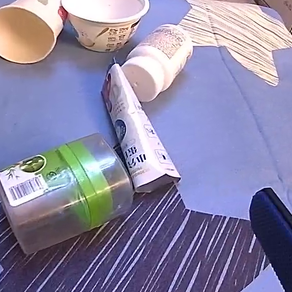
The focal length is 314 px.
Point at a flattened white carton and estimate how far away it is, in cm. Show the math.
Pixel: (138, 140)
Edge pixels: (117, 138), (149, 120)
Apparent span = √((149 − 117)² + (138 − 120)²) = 37 px
Real span ≈ 2.8 cm
Distance = focal length × real span / apparent span = 314 × 2.8 / 37 = 23.8 cm
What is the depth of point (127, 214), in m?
0.203
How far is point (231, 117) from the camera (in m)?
0.281
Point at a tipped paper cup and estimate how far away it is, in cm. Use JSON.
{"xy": [26, 28], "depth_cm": 29.8}
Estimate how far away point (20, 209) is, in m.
0.149
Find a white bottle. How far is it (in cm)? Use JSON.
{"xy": [159, 58], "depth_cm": 26.8}
